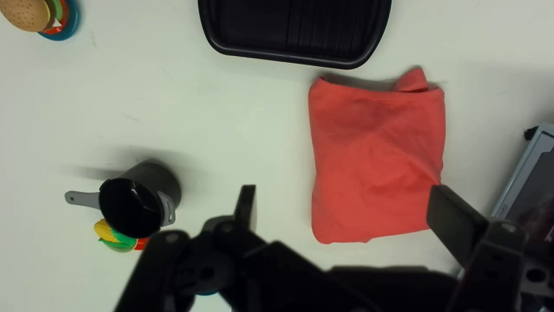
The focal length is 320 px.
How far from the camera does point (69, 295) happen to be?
29.15 inches

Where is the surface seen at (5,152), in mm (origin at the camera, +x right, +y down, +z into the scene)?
(-524, -9, 609)

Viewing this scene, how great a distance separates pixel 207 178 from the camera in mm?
572

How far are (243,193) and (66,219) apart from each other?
668 mm

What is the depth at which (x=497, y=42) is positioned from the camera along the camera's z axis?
43.3 centimetres

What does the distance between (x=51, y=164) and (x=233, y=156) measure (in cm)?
36.0

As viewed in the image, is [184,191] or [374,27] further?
[184,191]

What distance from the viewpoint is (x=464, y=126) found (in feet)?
1.581

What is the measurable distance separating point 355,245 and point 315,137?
0.235m

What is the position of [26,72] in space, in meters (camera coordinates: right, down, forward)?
(-0.429, -0.145, 0.540)

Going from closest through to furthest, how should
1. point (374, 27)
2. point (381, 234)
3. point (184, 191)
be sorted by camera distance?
point (374, 27) < point (381, 234) < point (184, 191)

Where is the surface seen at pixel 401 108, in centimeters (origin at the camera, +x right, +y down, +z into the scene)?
(17.4, -6.9, 44.9)

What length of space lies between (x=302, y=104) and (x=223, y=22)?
0.167 metres

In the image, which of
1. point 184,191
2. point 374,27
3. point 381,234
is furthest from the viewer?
point 184,191

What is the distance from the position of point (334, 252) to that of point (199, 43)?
1.419 ft

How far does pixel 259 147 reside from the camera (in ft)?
1.762

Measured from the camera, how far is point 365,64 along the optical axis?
1.529 ft

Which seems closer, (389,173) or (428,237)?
(389,173)

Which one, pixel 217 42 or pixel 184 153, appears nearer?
pixel 217 42

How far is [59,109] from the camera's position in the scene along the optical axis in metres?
0.559

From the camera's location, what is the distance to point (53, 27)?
0.477 metres

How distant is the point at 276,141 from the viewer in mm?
528

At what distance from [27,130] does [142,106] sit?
0.776ft
